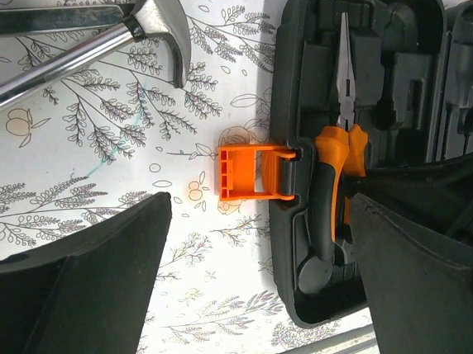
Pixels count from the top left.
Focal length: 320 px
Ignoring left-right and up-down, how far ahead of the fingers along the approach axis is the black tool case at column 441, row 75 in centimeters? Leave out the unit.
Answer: 13.9
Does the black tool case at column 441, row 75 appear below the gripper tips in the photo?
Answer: no
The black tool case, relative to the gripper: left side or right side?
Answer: right
